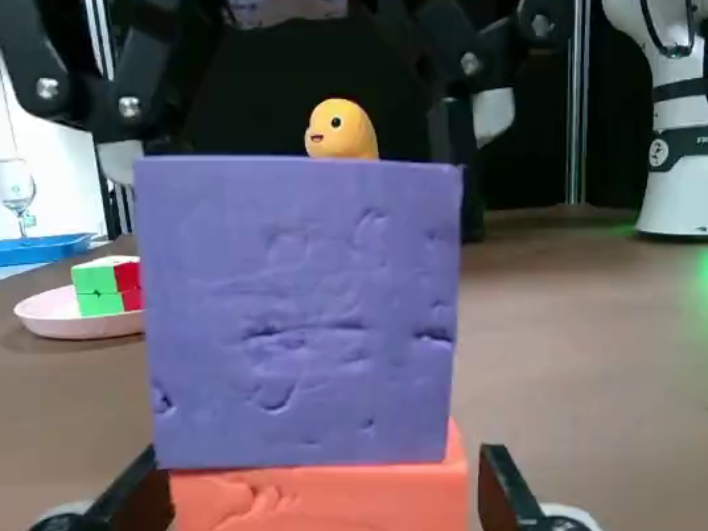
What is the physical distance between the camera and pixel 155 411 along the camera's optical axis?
10.1cm

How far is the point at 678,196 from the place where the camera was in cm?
67.2

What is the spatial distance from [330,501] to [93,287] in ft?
1.338

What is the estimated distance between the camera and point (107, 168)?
162mm

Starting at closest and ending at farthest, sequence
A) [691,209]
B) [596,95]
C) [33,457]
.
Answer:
[33,457], [691,209], [596,95]

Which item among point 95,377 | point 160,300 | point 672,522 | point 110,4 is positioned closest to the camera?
point 160,300

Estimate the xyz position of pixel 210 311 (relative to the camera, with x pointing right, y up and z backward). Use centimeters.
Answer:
(-2.8, -0.9, -10.0)

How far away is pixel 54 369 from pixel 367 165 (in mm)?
341

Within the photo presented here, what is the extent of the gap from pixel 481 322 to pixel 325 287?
0.311 metres

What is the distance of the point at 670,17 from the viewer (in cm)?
65.9

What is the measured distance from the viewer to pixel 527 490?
0.111m

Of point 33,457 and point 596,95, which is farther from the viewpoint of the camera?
point 596,95

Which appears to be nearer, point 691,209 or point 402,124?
point 691,209

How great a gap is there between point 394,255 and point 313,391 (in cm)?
3.2

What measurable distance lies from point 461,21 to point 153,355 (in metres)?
0.140

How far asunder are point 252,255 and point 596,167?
1371 millimetres

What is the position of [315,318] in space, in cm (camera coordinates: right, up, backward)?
(-0.8, -1.1, -10.2)

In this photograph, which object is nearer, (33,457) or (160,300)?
(160,300)

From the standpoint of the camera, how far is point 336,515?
0.352 ft

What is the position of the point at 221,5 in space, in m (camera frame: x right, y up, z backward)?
(-0.045, 0.088, -0.177)

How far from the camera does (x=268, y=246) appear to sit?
0.099m

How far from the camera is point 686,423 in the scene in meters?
0.226

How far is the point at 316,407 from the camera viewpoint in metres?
0.105
